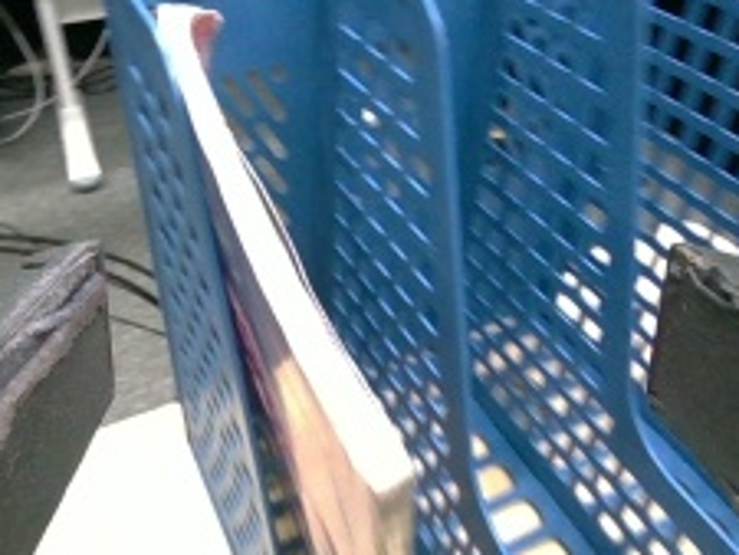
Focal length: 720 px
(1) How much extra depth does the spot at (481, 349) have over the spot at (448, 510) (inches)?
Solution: Something like 4.0 in.
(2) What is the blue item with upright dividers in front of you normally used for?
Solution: Holding and sorting books or papers
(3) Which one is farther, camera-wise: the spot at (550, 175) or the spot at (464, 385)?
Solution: I think the spot at (550, 175).
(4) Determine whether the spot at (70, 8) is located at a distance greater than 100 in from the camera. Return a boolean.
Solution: False
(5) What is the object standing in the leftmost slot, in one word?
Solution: Book
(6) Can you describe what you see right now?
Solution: A blue plastic organizer with perforated dividers holds a thin book leaning in its left slot, with dark gripper fingers on either side and cables on a grey floor behind.
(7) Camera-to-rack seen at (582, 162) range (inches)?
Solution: Maybe 11.6 in.
